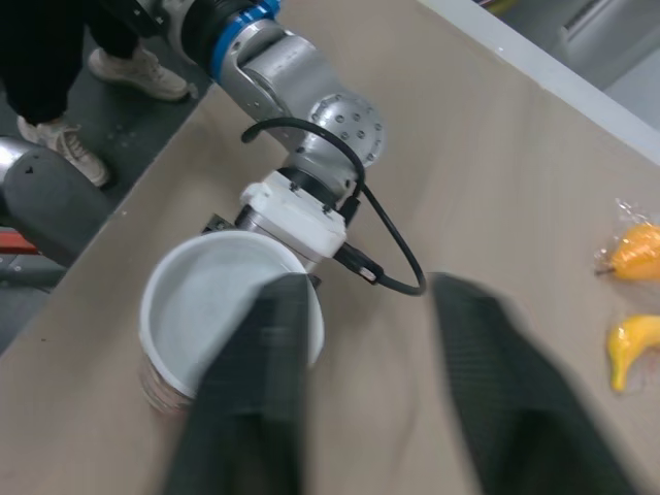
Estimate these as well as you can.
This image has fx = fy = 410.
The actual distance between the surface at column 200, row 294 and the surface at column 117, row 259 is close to seventeen centimetres.
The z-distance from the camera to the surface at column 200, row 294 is fourteen centimetres.
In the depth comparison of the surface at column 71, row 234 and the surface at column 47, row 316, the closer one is the surface at column 47, row 316.
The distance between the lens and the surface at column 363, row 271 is twenty-six centimetres.
